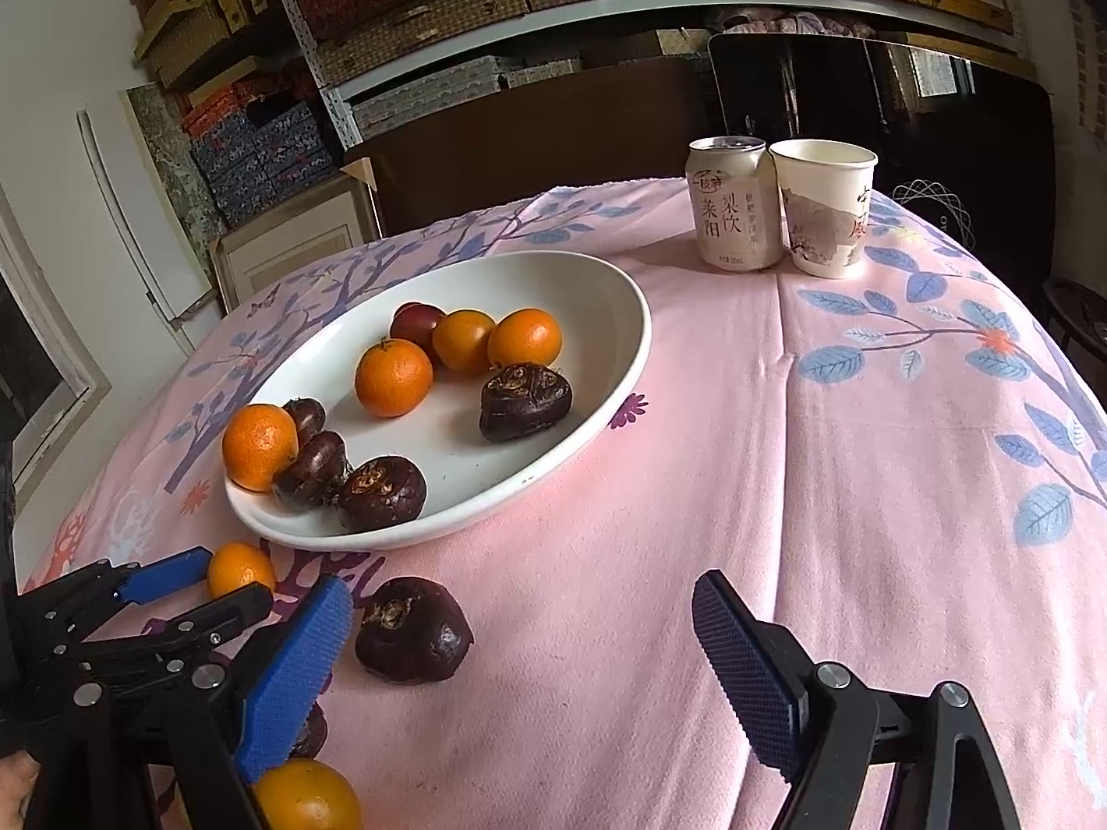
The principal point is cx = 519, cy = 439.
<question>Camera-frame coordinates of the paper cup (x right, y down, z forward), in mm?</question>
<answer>(176, -157, 207)</answer>
